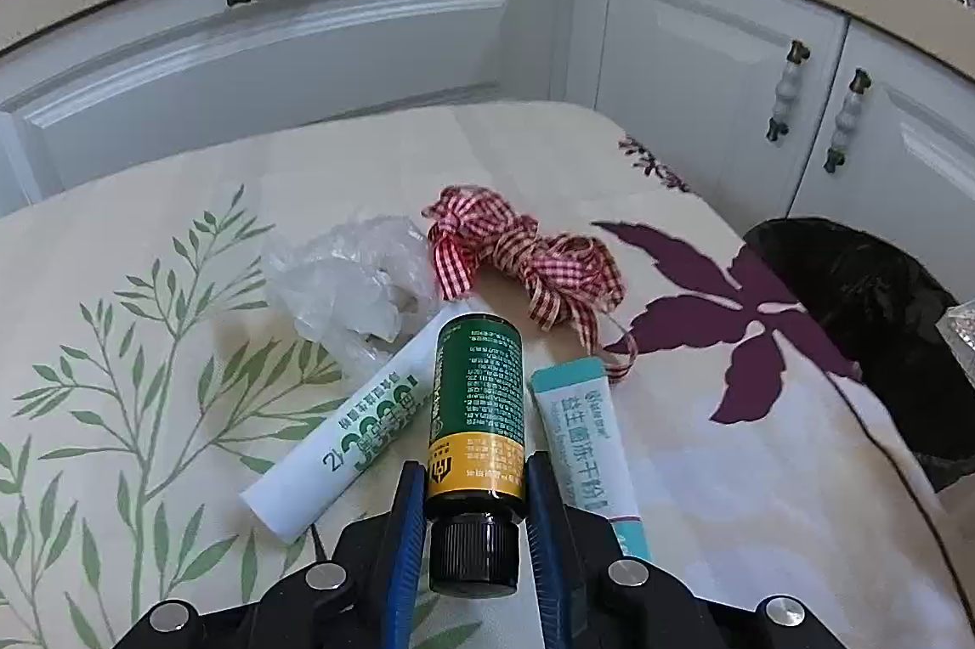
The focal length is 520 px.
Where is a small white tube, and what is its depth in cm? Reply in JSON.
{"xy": [304, 483], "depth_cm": 13.0}
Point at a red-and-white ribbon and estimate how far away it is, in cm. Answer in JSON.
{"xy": [569, 273], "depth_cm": 18.4}
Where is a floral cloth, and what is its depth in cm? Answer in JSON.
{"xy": [73, 387], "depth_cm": 16.4}
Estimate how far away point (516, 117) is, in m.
0.323
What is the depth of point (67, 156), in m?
0.412
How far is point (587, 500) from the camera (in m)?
0.131
